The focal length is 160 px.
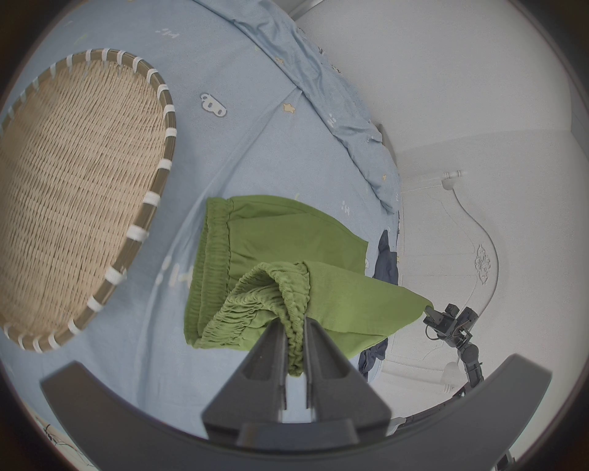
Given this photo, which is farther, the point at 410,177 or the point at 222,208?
the point at 410,177

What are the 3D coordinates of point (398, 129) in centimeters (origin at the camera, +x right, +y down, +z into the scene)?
(98.7, -100.4, 115.8)

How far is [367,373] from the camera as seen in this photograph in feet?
1.591

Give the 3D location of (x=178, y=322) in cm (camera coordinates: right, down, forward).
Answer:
(-13.6, 10.2, 14.8)

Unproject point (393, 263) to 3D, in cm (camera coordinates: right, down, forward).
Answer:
(59.7, 16.3, 85.2)

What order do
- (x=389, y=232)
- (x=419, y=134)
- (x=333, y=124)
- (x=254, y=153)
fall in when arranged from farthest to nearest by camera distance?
1. (x=419, y=134)
2. (x=389, y=232)
3. (x=333, y=124)
4. (x=254, y=153)

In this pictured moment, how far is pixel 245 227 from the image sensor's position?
20.8 cm

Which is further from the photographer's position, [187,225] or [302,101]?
[302,101]

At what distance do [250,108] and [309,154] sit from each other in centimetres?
16.8

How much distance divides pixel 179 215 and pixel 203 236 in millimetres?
38

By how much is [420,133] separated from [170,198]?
1879 millimetres

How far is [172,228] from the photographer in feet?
0.508

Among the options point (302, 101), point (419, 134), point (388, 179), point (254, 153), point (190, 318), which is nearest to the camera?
point (190, 318)

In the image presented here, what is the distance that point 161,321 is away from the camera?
13.4 cm

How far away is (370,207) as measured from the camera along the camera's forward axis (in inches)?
24.41

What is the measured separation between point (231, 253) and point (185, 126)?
18.7cm

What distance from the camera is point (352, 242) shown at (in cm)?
44.8

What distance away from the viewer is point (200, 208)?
0.591 feet

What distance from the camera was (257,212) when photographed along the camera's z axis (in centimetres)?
22.5

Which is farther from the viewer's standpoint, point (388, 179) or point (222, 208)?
point (388, 179)

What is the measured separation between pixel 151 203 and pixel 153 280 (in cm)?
10.1

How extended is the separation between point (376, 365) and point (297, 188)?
0.970 meters

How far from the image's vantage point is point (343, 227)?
0.413 metres
